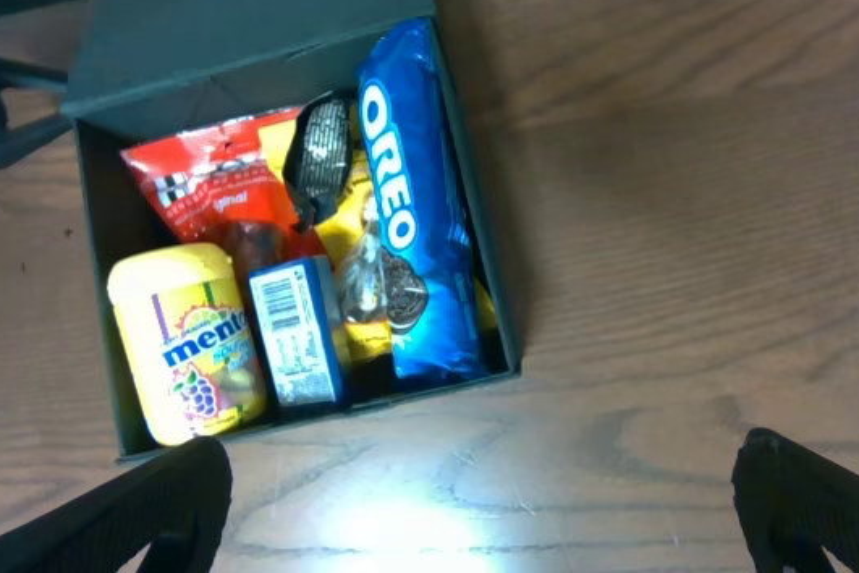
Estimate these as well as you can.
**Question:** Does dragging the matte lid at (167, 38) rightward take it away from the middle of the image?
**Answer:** No

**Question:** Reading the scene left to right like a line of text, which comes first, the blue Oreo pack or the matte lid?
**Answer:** The matte lid

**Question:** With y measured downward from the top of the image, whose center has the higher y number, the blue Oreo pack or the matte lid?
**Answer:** The blue Oreo pack

